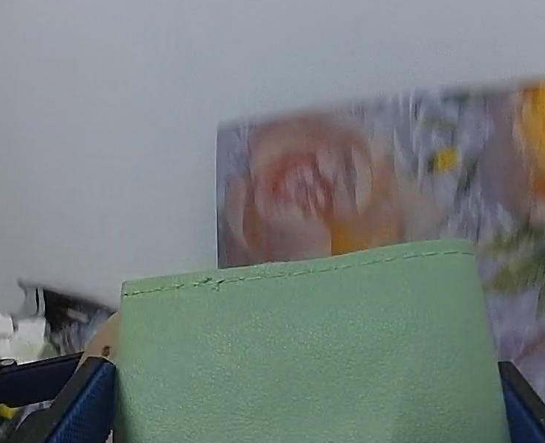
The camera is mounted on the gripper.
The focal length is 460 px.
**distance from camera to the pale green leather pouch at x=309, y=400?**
0.098 m

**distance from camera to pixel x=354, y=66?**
0.357 m

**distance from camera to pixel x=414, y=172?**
0.300 m

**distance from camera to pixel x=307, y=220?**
0.355 m

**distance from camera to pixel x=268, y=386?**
0.101 m

